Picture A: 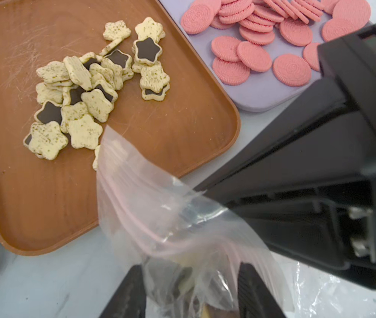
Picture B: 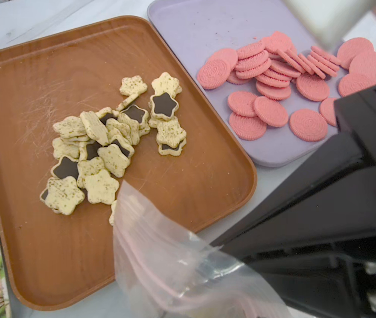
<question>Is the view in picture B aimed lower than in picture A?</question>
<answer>No</answer>
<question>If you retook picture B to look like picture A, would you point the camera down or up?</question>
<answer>Down</answer>
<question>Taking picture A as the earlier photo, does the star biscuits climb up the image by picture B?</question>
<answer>No</answer>
